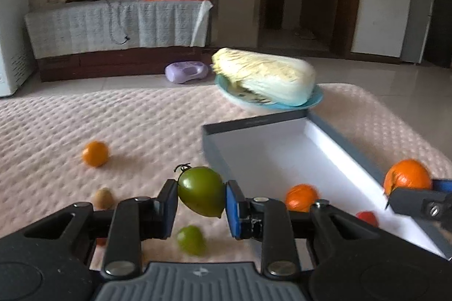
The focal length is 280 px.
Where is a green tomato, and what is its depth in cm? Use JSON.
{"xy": [201, 189], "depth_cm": 14.3}
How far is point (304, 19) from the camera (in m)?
3.20
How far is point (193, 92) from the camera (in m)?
0.52
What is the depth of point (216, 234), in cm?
25.8
